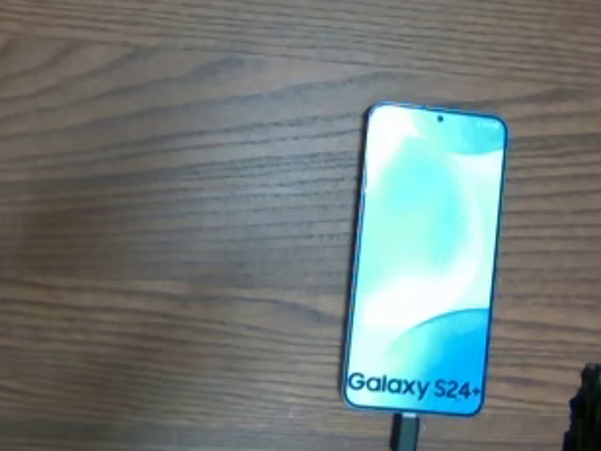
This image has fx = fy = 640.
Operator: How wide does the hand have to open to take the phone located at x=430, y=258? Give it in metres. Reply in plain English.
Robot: The phone located at x=430, y=258 is approximately 0.074 m in width.
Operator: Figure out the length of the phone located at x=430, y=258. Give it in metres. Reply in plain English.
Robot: The estimated length of the phone located at x=430, y=258 is 0.156 m.
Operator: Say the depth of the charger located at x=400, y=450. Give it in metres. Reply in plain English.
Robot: The depth of the charger located at x=400, y=450 is 0.325 m.
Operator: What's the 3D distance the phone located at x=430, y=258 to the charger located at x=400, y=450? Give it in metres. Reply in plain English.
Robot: The estimated distance from the charger located at x=400, y=450 to the phone located at x=430, y=258 is 0.099 m.
